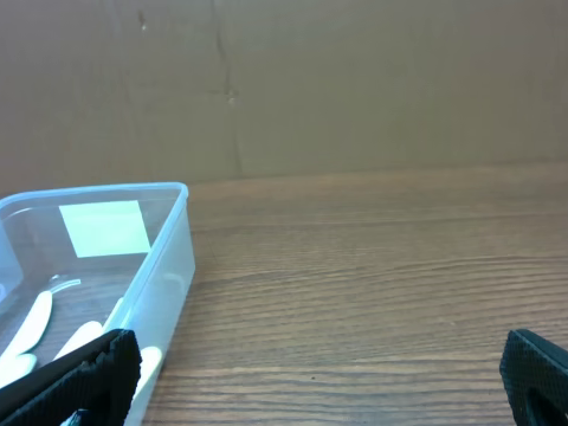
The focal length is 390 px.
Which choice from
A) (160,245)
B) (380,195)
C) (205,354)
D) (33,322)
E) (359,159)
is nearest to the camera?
(160,245)

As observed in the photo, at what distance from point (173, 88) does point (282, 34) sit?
17.7cm

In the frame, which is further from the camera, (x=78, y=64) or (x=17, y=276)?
(x=78, y=64)

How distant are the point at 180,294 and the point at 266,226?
0.519 ft

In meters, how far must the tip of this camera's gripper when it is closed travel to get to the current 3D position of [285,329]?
0.253

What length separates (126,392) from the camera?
0.094 metres

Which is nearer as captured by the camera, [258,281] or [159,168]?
[258,281]

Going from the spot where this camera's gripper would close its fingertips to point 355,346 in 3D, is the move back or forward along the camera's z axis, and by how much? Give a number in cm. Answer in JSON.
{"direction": "forward", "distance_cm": 21.7}

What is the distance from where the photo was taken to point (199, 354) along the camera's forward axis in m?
0.324

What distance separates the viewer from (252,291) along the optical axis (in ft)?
1.269

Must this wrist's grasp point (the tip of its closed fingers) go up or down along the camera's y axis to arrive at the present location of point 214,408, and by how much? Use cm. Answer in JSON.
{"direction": "down", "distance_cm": 10.6}

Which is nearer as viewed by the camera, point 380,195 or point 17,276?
point 17,276

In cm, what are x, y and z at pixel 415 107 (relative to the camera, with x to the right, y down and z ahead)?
(20.0, -16.0, 56.6)

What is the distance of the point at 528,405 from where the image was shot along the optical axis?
0.080 m

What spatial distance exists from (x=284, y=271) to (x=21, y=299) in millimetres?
268

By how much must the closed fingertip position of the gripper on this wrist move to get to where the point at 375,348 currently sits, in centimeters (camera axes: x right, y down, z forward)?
(6.8, 7.6, 21.4)

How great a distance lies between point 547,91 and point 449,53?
0.550 ft

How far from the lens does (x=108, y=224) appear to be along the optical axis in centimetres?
41.2

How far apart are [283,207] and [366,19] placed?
0.280 metres

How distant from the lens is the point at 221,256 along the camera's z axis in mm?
447

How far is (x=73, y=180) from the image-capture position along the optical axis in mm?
658

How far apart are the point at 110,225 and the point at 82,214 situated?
2.9cm

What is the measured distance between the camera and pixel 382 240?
440 millimetres

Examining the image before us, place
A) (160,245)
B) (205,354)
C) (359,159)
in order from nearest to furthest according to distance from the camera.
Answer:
1. (160,245)
2. (205,354)
3. (359,159)

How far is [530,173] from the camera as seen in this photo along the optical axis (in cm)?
55.3

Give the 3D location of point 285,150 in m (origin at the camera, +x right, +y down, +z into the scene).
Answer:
(0.004, -0.099, 0.612)

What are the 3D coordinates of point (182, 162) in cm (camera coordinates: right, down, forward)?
(-16.1, -8.1, 63.2)
